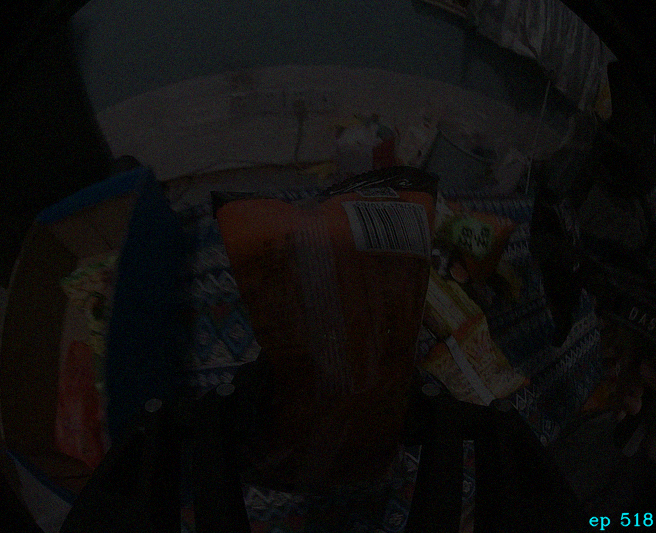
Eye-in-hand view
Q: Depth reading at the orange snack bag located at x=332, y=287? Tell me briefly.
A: 7.5cm.
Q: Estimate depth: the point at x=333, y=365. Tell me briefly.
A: Approximately 7.4cm.
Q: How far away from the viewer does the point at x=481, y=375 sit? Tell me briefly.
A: The camera is 17.5cm from the point at x=481, y=375.
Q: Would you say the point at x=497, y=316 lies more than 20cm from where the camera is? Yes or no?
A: yes
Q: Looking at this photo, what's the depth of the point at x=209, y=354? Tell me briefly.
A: Roughly 20.2cm.
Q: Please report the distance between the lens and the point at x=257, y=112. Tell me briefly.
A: Depth: 66.0cm.
